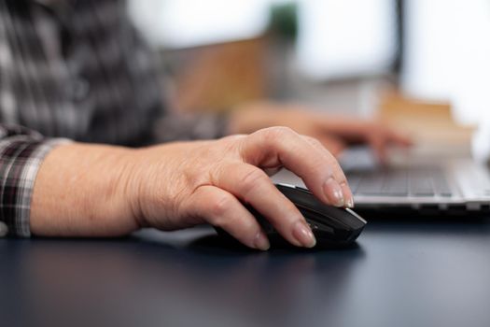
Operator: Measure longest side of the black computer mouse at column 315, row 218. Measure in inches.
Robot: About 3.7 in.
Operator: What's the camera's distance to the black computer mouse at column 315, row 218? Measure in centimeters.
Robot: It's 52.8 cm away.
